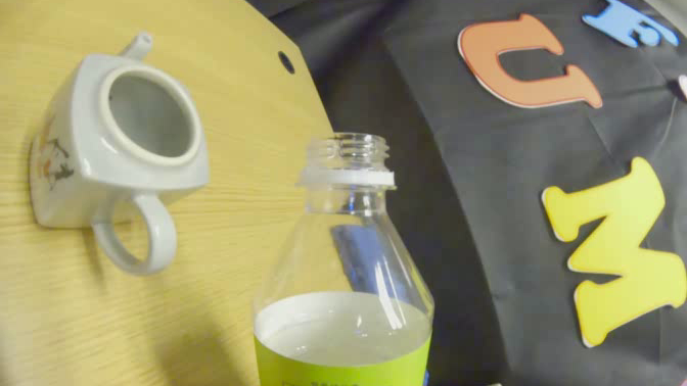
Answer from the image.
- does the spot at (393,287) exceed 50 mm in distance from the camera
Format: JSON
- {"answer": true}
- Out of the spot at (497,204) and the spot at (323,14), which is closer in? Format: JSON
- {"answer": "spot at (497,204)"}
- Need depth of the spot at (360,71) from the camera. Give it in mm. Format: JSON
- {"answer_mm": 709}
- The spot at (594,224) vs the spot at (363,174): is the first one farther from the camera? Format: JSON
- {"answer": true}
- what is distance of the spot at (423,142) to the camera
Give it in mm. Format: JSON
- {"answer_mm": 631}
